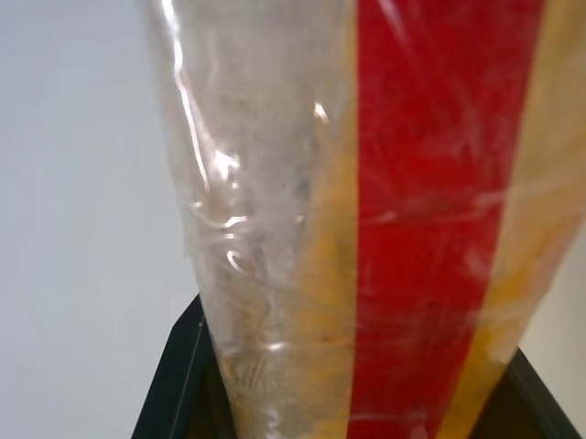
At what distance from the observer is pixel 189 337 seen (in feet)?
0.224

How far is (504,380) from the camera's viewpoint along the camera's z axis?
0.068 m

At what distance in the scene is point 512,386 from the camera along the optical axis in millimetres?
67

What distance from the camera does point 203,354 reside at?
0.064m

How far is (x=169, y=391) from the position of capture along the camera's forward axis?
0.059m

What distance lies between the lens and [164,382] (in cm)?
6.0

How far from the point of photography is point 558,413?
6.2 cm

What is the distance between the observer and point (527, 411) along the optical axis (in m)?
0.063
